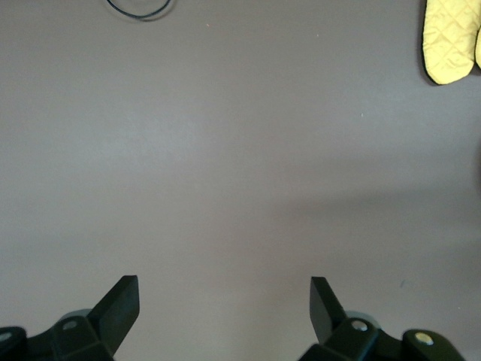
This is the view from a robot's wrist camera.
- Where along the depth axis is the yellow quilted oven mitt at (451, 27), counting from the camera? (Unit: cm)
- 55.9 cm
